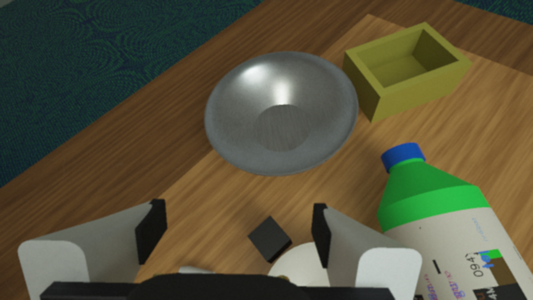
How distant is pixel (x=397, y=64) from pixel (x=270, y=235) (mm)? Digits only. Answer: 240
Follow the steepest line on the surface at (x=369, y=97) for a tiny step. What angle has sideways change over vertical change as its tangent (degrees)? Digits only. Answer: 0
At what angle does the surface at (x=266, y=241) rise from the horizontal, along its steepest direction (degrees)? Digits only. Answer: 0
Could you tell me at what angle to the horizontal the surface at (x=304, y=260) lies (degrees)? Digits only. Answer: 45
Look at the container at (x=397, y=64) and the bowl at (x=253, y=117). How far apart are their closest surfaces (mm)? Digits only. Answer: 14
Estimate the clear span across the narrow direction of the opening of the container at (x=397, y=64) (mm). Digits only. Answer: 54
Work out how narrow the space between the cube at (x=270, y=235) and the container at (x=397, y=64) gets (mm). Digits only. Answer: 145
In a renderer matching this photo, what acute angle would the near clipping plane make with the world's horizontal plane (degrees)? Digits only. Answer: 30
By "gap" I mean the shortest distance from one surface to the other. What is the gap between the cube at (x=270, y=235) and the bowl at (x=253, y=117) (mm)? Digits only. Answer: 32
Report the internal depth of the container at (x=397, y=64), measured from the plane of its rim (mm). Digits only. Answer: 34
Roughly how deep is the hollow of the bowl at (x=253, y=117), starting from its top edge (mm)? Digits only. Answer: 39
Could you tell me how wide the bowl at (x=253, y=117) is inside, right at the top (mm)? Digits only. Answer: 147
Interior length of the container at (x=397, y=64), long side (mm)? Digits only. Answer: 76
